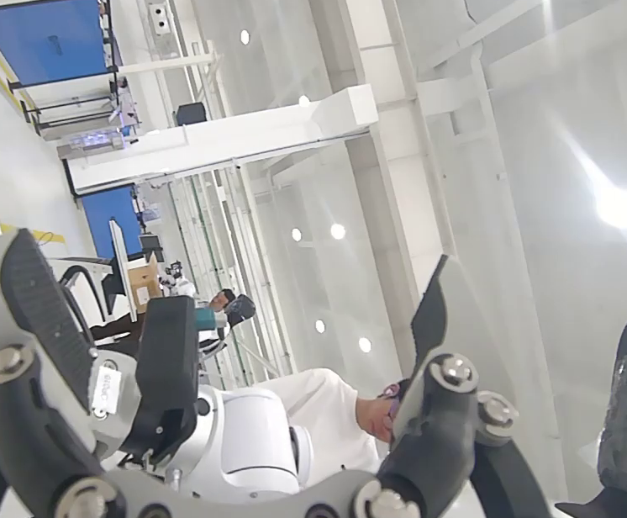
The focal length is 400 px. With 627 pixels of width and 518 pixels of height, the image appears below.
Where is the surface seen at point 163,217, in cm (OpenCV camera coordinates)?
(-217.1, -60.9, 563.3)

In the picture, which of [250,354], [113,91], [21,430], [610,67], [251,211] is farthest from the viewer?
[251,211]

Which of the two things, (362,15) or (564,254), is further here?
(362,15)

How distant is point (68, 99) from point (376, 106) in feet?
11.01

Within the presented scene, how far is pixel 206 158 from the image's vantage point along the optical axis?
174.84 inches

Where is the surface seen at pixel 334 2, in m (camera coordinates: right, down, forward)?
(0.250, -2.820, 4.369)

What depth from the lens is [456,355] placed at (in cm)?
9.0

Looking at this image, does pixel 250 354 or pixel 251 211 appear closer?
pixel 250 354

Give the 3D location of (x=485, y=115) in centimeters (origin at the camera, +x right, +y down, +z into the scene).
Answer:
(156.1, -131.7, 393.3)

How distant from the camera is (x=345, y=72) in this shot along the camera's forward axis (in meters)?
4.63

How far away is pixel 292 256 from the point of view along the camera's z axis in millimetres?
6166

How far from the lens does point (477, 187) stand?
4.20 m

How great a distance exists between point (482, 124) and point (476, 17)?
0.94m

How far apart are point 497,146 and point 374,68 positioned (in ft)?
4.73

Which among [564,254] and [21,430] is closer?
[21,430]

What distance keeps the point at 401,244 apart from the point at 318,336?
7.805ft

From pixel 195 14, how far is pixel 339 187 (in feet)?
10.12

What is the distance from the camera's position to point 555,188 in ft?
11.88

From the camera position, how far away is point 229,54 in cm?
544.1

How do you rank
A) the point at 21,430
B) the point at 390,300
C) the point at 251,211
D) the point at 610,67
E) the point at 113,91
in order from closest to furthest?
the point at 21,430
the point at 610,67
the point at 113,91
the point at 390,300
the point at 251,211

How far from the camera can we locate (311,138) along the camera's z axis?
180.25 inches

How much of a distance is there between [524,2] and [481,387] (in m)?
4.12

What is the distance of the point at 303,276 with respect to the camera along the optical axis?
20.213ft
